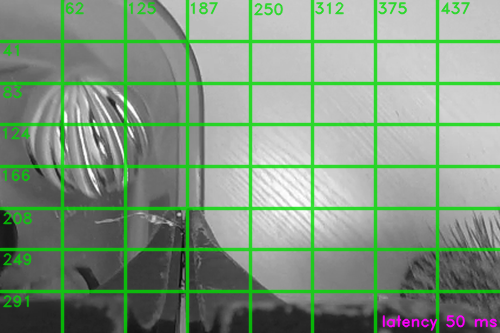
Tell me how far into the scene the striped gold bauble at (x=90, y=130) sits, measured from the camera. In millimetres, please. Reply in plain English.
Depth: 238 millimeters.
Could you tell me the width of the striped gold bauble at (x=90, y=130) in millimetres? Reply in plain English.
Around 70 millimeters across.
